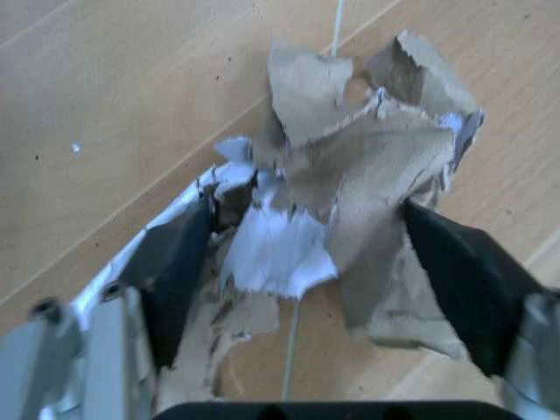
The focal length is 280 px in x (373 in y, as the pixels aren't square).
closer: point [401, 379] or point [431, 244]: point [431, 244]
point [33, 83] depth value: 19.0 cm
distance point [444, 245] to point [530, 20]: 15.9 cm
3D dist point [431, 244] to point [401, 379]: 5.7 cm
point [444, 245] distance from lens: 10.2 cm
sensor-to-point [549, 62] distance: 16.8 cm
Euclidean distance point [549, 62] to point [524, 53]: 1.4 cm
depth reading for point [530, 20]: 17.6 cm
